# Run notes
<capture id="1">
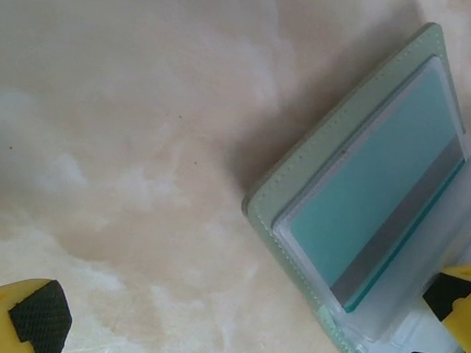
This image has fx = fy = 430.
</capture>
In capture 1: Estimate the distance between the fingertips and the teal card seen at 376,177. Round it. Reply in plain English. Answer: Distance from the fingertips to the teal card seen at 376,177: 8 cm.
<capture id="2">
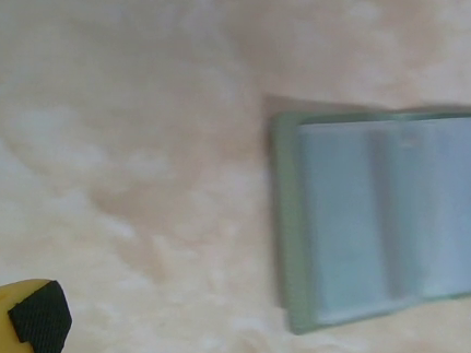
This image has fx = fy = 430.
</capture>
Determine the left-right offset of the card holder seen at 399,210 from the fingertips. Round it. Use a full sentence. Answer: Measured sideways from the fingers, the position of the card holder seen at 399,210 is 6 cm right.
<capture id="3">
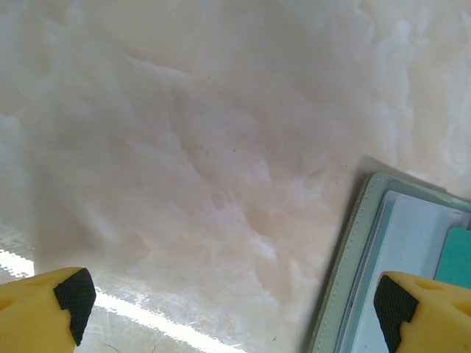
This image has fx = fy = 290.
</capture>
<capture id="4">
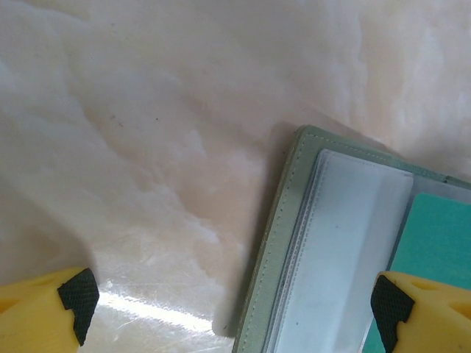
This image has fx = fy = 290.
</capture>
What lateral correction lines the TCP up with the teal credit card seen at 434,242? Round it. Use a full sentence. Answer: The horizontal offset in the image from the tool tip to the teal credit card seen at 434,242 is 10 cm right.
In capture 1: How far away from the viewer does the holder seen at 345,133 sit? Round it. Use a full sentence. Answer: In camera coordinates, the holder seen at 345,133 has a depth of 15 cm.
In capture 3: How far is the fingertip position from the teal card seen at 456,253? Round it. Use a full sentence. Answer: Measured from the fingertips, the teal card seen at 456,253 is 13 cm away.
